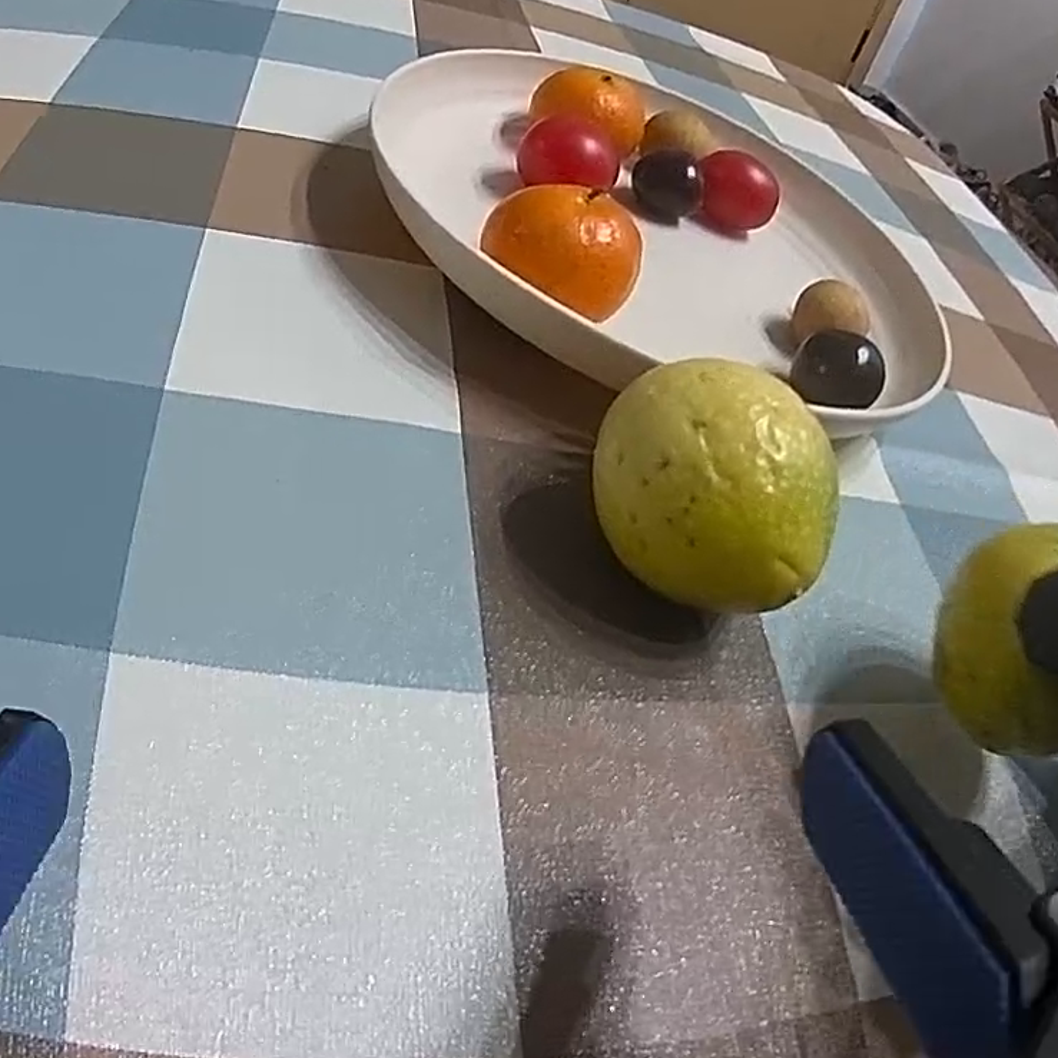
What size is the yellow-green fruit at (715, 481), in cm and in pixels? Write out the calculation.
Physical size ≈ 4.7 cm
Opposite edges: (715, 360), (715, 610)
Apparent size = 610 - 360 = 250 px
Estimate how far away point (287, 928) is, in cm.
11.6
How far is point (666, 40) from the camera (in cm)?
49.5
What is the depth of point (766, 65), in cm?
53.5
